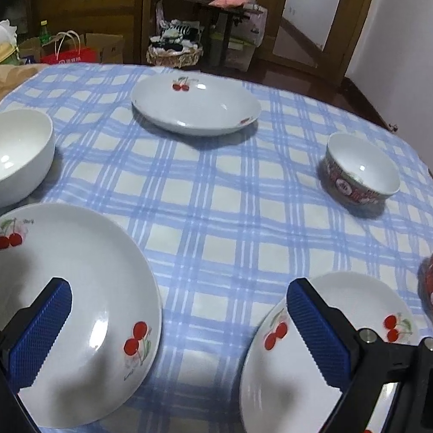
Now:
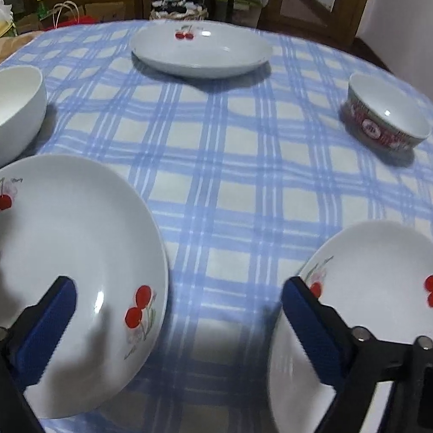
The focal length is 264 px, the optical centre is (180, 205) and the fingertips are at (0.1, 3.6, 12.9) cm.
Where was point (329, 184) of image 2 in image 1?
[300, 239]
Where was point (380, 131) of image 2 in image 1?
[352, 189]
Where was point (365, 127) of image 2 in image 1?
[339, 184]
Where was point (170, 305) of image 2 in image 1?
[162, 338]
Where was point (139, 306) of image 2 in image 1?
[136, 337]
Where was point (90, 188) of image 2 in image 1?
[95, 236]
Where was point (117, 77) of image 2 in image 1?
[118, 128]
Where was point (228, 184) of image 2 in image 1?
[212, 238]
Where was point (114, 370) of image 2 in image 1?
[114, 389]
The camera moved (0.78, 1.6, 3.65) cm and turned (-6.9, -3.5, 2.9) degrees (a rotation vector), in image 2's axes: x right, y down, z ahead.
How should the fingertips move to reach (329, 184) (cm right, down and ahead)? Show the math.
Same point in image 1: (300, 239)
Lens distortion: too large to triangulate
Depth: about 19.6 cm
Right of the camera: about 12.6 cm
Down from the camera: about -1.7 cm
From the fingertips = (right, down, depth) - fingertips = (12.6, -1.7, 19.6) - (0.1, 3.6, 12.9) = (12.5, -5.3, 6.7) cm
Between the fingers? no
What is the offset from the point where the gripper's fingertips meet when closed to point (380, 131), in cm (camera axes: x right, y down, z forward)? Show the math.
Same point in image 1: (352, 189)
Lens distortion: too large to triangulate
Depth: about 19.6 cm
Right of the camera: about 19.8 cm
Down from the camera: about -7.2 cm
From the fingertips = (right, down, depth) - fingertips = (19.8, -7.2, 19.6) - (0.1, 3.6, 12.9) = (19.7, -10.8, 6.7) cm
Between the fingers? no
